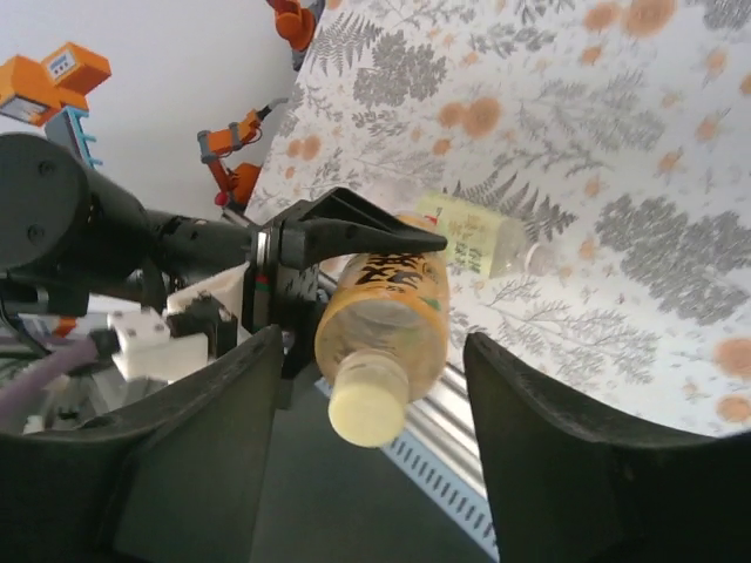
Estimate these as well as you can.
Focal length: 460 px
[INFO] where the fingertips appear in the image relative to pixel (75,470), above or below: above
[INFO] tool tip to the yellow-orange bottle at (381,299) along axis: 4.1 centimetres
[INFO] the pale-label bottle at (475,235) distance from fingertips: 30.7 centimetres
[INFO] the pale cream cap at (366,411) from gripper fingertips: 3.6 centimetres
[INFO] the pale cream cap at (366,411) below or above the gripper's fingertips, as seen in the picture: below
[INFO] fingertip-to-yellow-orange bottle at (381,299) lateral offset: 0.3 centimetres right
